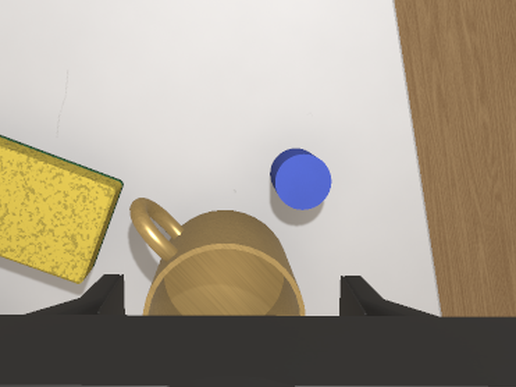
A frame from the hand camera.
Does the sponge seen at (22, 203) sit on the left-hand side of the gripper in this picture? Yes.
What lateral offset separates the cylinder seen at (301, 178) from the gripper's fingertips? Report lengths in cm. Right 4.2 centimeters.
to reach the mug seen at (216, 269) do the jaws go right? No.
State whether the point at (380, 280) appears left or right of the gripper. Right.
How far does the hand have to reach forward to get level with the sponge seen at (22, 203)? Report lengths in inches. 6.4 inches.
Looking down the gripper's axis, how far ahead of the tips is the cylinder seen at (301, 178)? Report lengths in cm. 16.2 centimeters.
